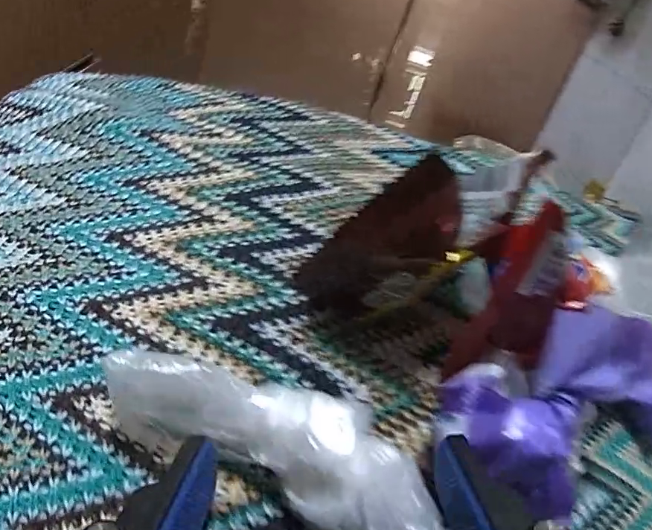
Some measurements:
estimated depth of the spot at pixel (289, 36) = 101.8 centimetres
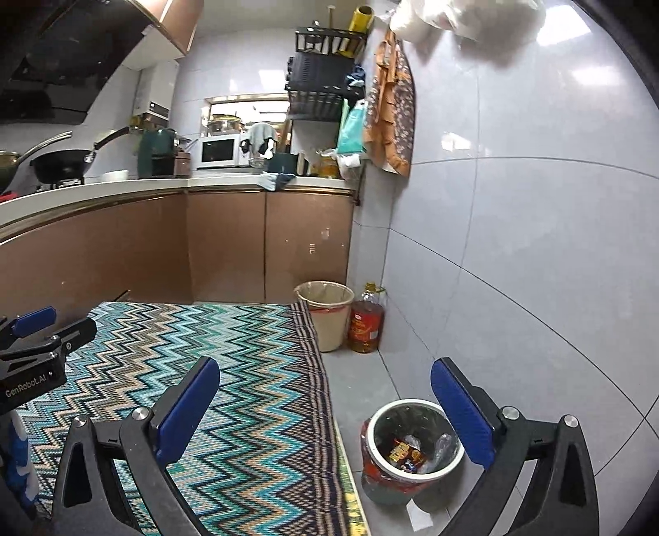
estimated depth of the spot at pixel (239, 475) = 22.1 centimetres
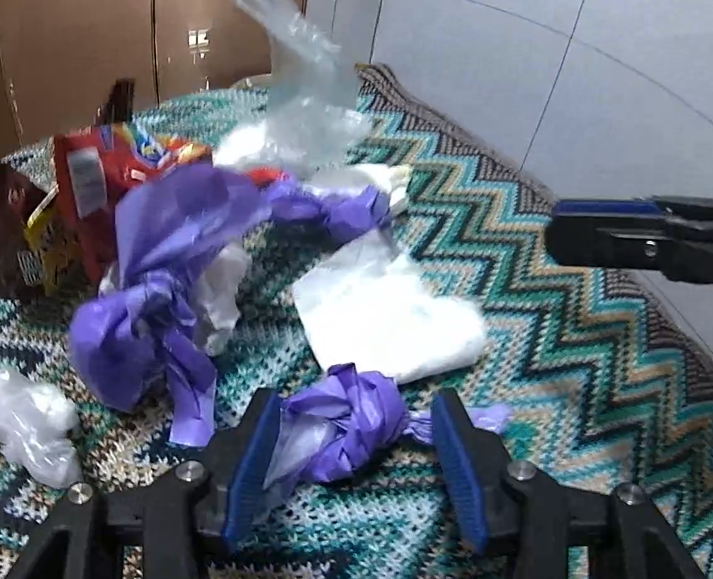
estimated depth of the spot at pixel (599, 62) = 48.8 centimetres
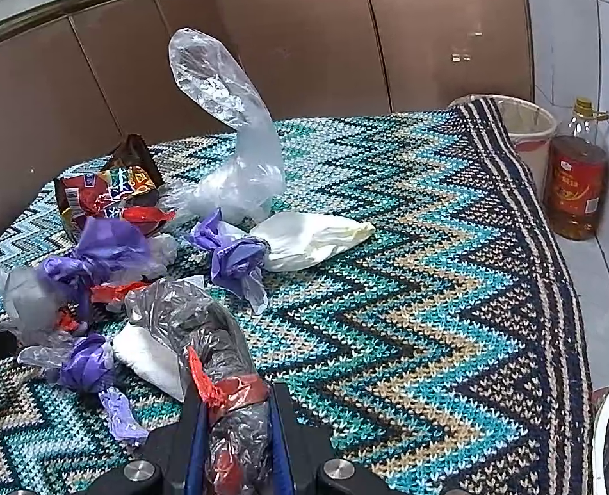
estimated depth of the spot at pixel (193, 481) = 6.9 centimetres
